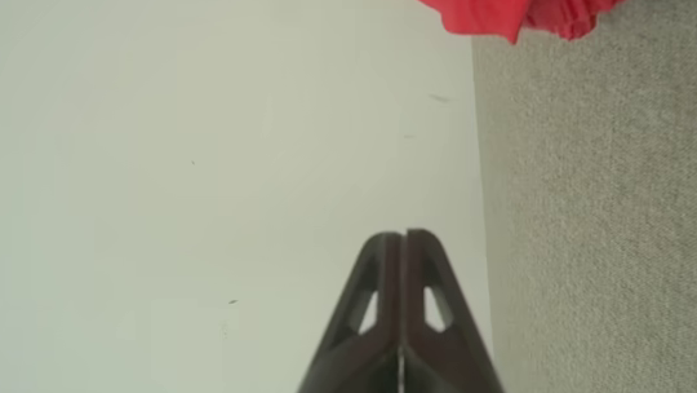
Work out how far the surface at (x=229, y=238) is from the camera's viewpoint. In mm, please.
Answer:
About 592 millimeters
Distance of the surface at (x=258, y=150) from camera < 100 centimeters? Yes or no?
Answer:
Yes
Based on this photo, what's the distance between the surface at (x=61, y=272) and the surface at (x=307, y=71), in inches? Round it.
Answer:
About 11 inches
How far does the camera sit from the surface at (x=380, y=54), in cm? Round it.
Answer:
About 55 centimeters
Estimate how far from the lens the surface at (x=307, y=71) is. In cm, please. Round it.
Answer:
About 55 centimeters
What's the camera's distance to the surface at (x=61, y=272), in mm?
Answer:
About 585 millimeters
